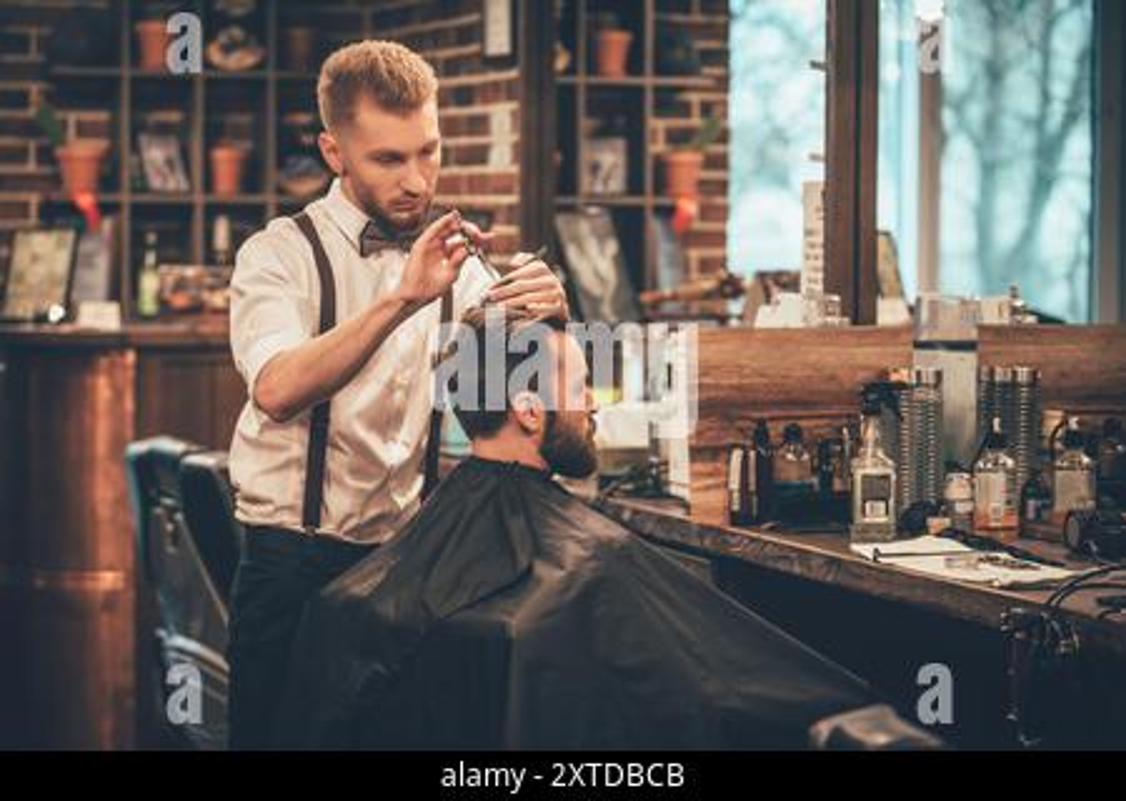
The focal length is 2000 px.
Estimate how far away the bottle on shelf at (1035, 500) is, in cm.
325.4
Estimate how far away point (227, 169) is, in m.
6.461
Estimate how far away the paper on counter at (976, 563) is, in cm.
289.6
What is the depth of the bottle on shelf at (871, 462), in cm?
320.9
